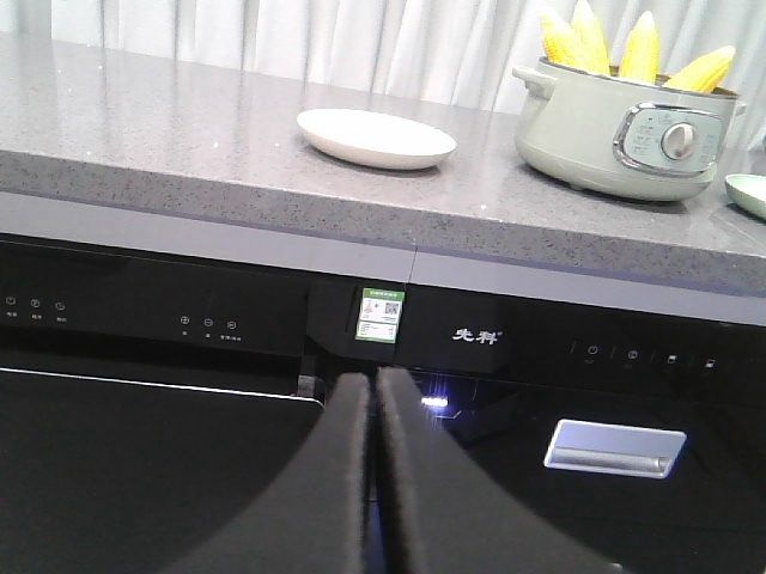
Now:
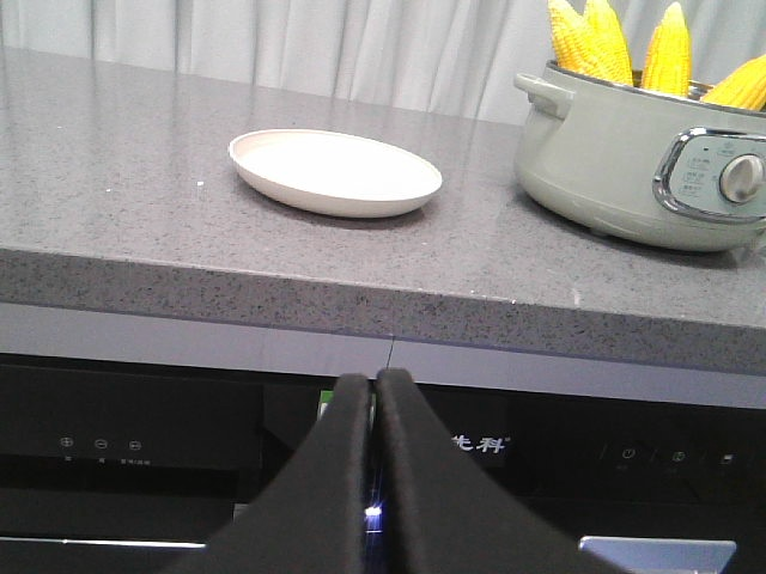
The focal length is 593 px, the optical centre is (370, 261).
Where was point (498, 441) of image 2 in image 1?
[492, 335]
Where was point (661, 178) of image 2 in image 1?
[618, 142]
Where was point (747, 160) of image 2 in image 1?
[681, 127]
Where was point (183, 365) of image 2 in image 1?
[268, 264]
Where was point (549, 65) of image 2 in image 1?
[541, 60]
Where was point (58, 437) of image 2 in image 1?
[179, 315]
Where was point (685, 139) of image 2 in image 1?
[635, 111]
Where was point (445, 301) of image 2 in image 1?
[452, 220]
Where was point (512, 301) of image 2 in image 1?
[500, 221]
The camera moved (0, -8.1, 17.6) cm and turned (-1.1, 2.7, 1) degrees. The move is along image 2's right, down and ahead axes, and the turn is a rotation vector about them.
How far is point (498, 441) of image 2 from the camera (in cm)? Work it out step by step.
Same point in image 1: (492, 335)
Lens distortion: small
Corrected for the turn = (492, 335) rotated by (1.1, -2.7, -1) degrees = (464, 321)
Shift in y = 321 - 441 = -120 px
Pixels from centre = 321 - 261 = 60 px
Depth = (focal length * move down - pixels from centre * move ahead) / shift = (593 * (-8.1) - 60 * 17.6) / (-120) = (-4803.3 - 1056) / (-120) = -5859.3 / (-120) = 48.8 cm
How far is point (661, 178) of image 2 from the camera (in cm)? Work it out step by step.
Same point in image 1: (618, 142)
Lens distortion: small
Corrected for the turn = (618, 142) rotated by (1.1, -2.7, -1) degrees = (585, 128)
Shift in x = 585 - 661 = -76 px
Pixels from centre = 585 - 370 = 215 px
Depth = (focal length * move right - pixels from centre * move ahead) / shift = (593 * 0 - 215 * 17.6) / (-76) = (0 - 3784) / (-76) = -3784 / (-76) = 49.8 cm
